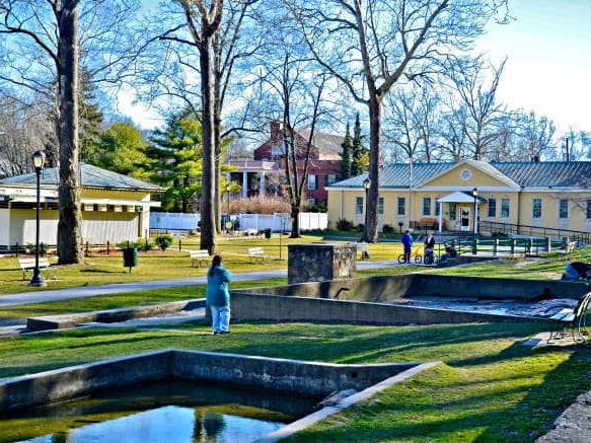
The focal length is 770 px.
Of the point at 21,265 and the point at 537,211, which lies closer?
the point at 21,265

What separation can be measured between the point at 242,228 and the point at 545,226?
25014mm

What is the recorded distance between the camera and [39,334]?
14.4 metres

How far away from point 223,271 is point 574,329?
234 inches

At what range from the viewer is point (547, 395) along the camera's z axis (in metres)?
7.97

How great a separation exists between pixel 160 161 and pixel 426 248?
39.0 m

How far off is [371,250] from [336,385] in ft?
106

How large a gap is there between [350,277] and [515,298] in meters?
4.48

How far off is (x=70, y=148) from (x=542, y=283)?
17384mm

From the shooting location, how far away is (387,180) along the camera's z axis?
2661 inches

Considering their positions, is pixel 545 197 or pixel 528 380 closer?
pixel 528 380

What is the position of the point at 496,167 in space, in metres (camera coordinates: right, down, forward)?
(16.66, -4.46, 64.06)

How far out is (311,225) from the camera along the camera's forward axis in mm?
70413

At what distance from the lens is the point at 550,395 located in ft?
26.1

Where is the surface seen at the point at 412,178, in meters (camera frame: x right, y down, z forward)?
(10.01, -3.66, 66.13)

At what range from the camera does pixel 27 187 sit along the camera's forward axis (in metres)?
37.1

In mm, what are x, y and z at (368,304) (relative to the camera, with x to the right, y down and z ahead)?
(1479, 1685, 15591)

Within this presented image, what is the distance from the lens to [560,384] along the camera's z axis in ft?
27.6

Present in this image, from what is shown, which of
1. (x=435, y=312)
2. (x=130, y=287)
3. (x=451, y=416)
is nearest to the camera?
(x=451, y=416)

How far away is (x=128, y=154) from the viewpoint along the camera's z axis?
6787 centimetres

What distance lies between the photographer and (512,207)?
2373 inches

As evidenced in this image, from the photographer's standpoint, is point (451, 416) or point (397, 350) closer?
point (451, 416)

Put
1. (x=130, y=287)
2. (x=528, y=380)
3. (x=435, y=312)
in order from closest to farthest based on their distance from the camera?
(x=528, y=380)
(x=435, y=312)
(x=130, y=287)
